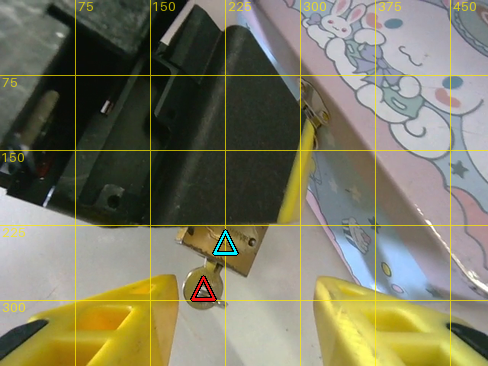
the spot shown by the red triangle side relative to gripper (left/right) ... left
